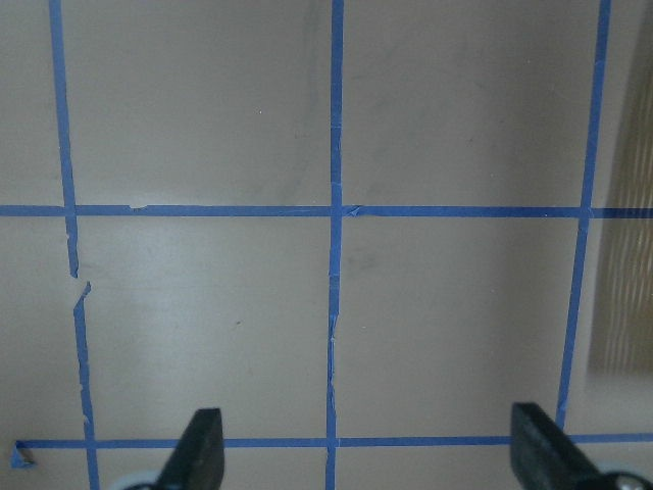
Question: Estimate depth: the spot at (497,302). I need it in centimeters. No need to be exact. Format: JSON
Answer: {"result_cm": 47}

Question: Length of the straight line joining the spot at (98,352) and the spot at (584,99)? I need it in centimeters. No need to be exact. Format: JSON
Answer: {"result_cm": 52}

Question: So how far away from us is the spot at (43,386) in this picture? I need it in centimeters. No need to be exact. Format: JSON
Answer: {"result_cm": 47}

